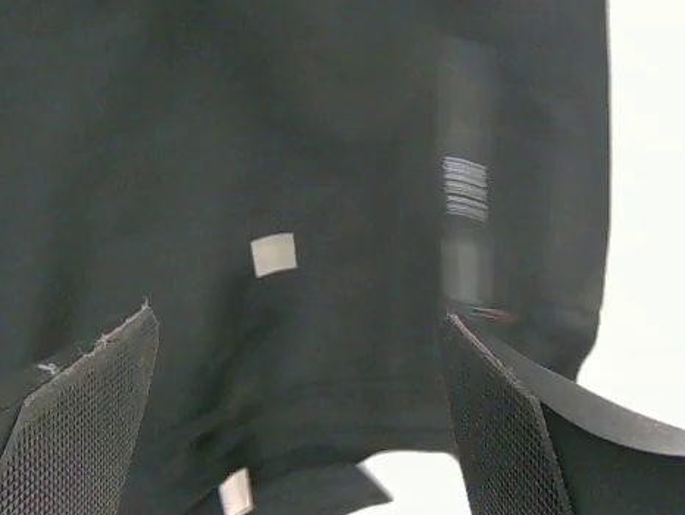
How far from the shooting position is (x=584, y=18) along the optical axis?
1.122ft

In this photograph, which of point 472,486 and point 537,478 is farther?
point 472,486

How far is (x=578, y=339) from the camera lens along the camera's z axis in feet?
1.130

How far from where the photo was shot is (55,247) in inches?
11.27

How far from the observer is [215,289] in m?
0.301

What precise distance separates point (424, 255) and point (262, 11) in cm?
15.9

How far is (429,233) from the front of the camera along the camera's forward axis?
324 mm

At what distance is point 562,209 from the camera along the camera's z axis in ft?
1.119

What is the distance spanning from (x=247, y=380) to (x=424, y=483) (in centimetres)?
11.7

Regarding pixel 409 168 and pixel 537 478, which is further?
pixel 409 168

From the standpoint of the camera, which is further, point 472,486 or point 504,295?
point 504,295

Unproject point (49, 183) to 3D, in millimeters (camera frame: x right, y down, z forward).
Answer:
(-149, -38, 285)

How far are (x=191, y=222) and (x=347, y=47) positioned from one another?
127 millimetres

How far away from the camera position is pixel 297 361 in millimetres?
311

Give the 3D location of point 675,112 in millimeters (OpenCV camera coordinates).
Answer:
(203, -88, 356)

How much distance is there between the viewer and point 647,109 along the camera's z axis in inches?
13.86

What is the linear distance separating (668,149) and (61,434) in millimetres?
370

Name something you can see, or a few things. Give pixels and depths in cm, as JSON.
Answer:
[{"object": "striped label", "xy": [466, 189], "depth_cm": 32.8}]
